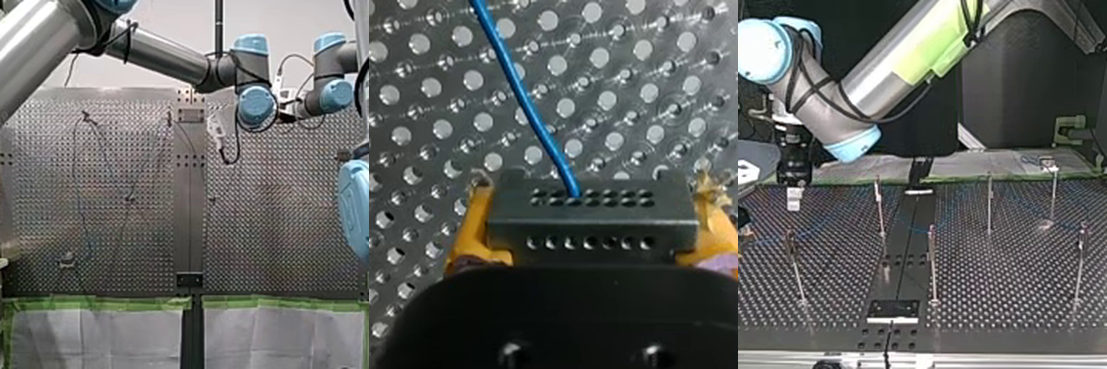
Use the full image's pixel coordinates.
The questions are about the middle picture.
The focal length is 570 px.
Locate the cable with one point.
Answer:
(512, 82)

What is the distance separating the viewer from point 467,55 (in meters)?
0.271

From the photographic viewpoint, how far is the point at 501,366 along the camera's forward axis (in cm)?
7.7

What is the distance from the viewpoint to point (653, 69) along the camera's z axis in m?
0.267

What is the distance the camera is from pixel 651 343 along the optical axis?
3.14 inches

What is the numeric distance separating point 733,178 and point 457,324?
0.223 metres

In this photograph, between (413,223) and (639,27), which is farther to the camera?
(413,223)

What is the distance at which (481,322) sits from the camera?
84 millimetres

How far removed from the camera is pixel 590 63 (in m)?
0.268

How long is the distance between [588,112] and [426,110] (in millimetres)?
78

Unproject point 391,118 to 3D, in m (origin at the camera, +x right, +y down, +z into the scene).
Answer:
(-0.078, -0.032, 0.283)

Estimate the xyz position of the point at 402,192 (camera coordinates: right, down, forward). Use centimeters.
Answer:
(-7.6, 0.4, 29.5)

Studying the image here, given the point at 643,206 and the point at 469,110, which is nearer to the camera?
the point at 643,206

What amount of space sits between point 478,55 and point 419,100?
0.117 feet

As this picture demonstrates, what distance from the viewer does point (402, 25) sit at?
0.884ft

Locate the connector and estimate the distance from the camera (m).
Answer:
(588, 233), 0.120 m

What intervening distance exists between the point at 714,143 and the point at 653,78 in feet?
0.144

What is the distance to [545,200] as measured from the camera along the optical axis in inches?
4.95

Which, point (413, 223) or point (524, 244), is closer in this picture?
point (524, 244)
